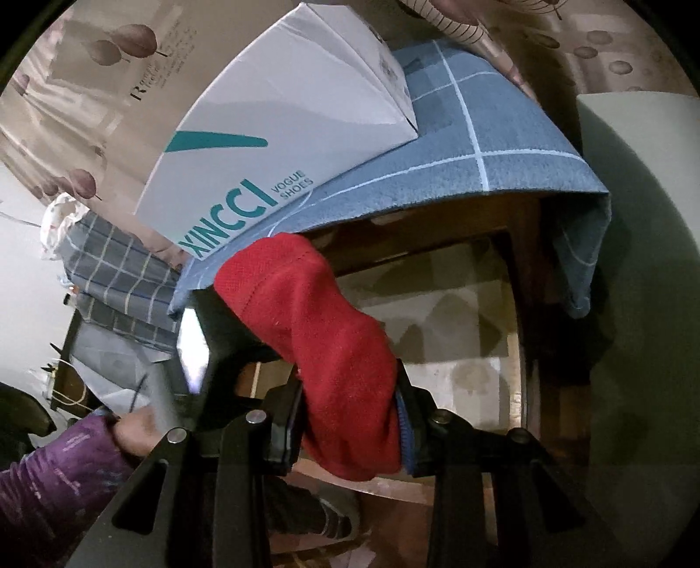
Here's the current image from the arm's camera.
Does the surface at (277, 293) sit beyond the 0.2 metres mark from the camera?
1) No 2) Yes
1
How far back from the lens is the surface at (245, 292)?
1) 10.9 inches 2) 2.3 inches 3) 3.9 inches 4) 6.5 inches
3
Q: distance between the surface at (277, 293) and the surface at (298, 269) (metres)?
0.012 metres
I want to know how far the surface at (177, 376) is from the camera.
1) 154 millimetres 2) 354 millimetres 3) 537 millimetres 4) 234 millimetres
1
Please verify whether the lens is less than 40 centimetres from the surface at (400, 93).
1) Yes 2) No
1
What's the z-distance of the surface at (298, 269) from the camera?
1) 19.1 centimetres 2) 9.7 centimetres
2
